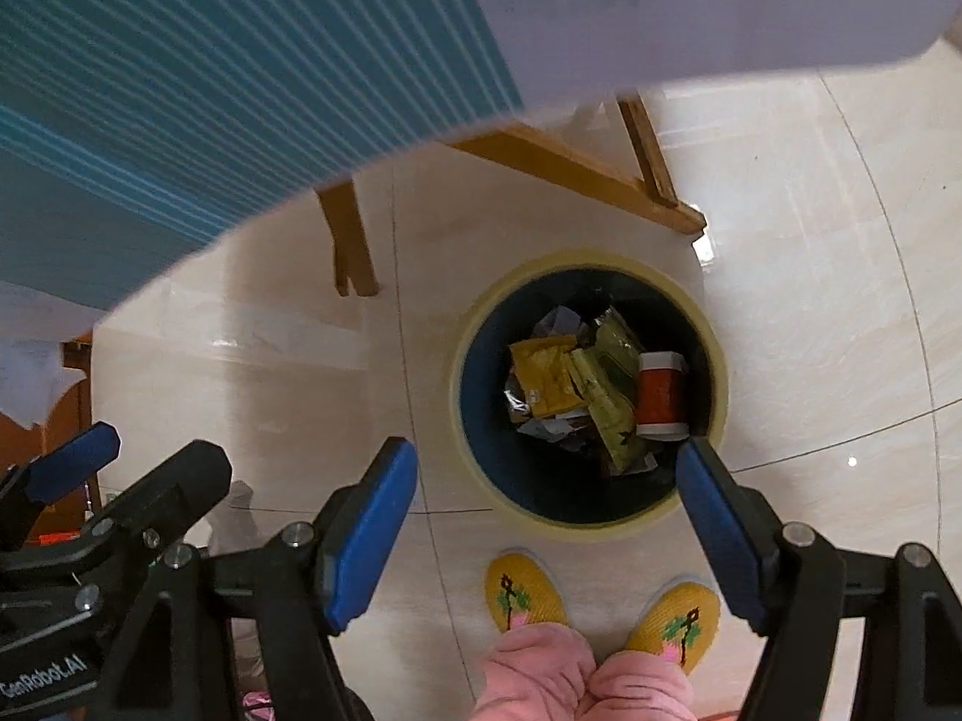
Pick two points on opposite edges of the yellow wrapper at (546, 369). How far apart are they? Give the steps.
Real size ≈ 7.6 cm
Edges: (541, 337), (555, 414)
Size in pixels = √((555 − 541)² + (414 − 337)²) = 78 px
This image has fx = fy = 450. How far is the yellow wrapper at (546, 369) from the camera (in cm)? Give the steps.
Distance from the camera = focal length × real size / size in pixels = 450 × 7.6 / 78 = 43.8 cm
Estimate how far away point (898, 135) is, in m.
0.51
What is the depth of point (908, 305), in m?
0.48
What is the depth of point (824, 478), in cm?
48.9
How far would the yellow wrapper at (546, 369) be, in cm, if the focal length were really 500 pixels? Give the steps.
Distance from the camera = focal length × real size / size in pixels = 500 × 7.6 / 78 = 48.7 cm
